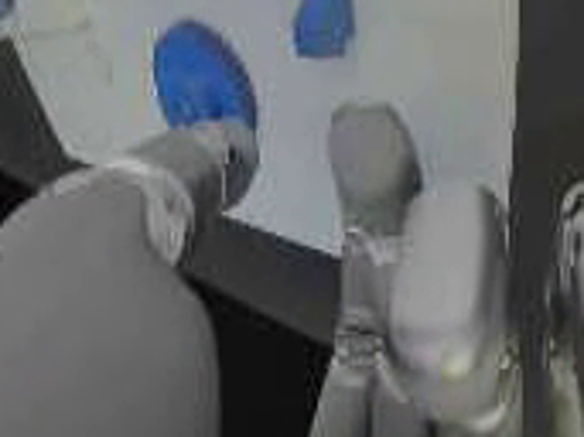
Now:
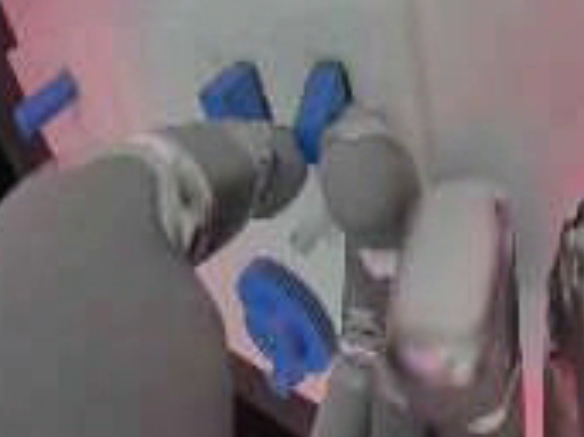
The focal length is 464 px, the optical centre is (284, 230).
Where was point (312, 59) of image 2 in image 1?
out of view
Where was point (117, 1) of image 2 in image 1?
out of view
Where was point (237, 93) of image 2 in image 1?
out of view
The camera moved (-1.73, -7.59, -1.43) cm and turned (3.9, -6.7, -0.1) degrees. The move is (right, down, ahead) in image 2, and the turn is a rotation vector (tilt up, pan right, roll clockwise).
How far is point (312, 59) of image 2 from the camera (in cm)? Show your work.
In image 1: out of view, so can't triangulate
Depth by eye ≈ 13.1 cm
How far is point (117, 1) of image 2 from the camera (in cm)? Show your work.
In image 1: out of view, so can't triangulate
Depth by eye ≈ 18.7 cm
